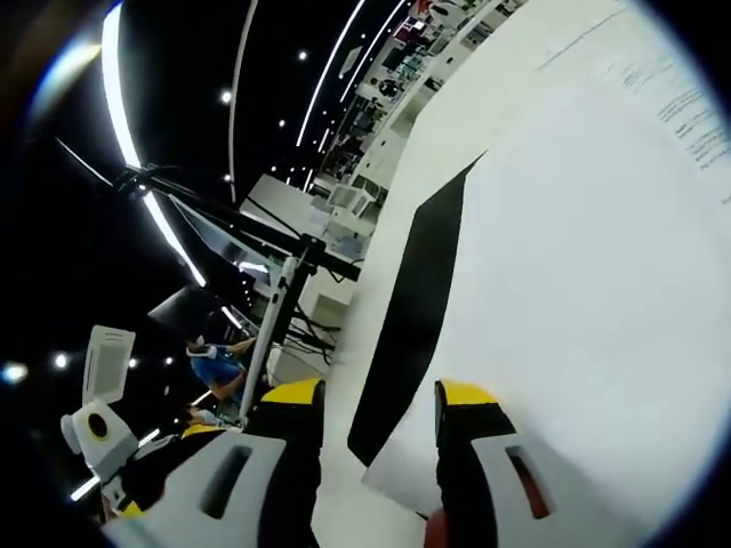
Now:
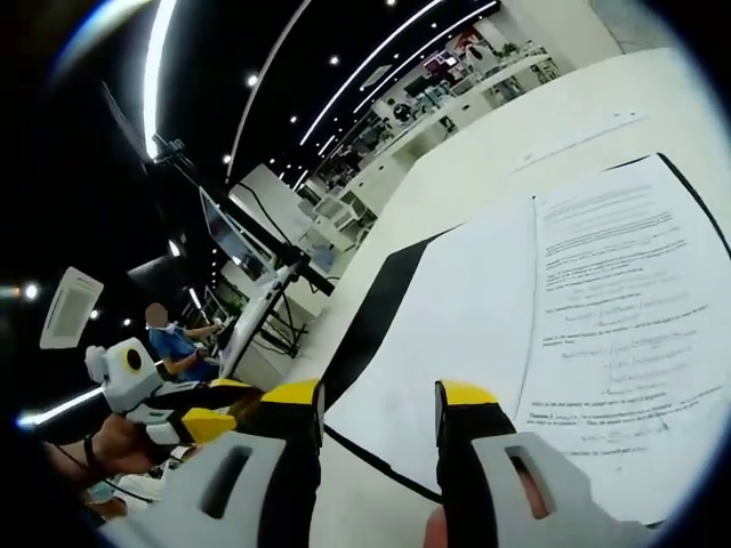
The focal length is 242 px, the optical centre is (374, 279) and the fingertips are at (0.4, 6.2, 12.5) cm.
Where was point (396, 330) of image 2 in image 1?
[457, 301]
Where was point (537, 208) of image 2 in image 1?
[601, 79]
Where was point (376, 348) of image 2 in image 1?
[437, 333]
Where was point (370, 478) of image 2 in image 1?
out of view
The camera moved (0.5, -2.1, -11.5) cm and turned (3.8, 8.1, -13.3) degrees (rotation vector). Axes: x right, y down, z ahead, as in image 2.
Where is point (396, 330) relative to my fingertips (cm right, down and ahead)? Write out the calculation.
Match in image 1: (457, 301)
Lens distortion: too large to triangulate
Depth: about 28.4 cm
Right of the camera = (x - centre x) * depth / focal length = (396 - 374) * 28.4 / 242 = 2.6 cm
Down from the camera = (y - centre y) * depth / focal length = (330 - 279) * 28.4 / 242 = 6.0 cm
From the fingertips = (right, down, depth) - fingertips = (2.6, 6.0, 28.4) - (0.4, 6.2, 12.5) = (2.2, -0.2, 15.9) cm
Between the fingers? no
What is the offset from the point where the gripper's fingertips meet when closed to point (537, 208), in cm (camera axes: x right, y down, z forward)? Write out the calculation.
Match in image 1: (601, 79)
Lens distortion: too large to triangulate
Depth: about 21.3 cm
Right of the camera: about 17.8 cm
Down from the camera: about -7.8 cm
From the fingertips = (right, down, depth) - fingertips = (17.8, -7.8, 21.3) - (0.4, 6.2, 12.5) = (17.4, -14.0, 8.8) cm
Between the fingers? no
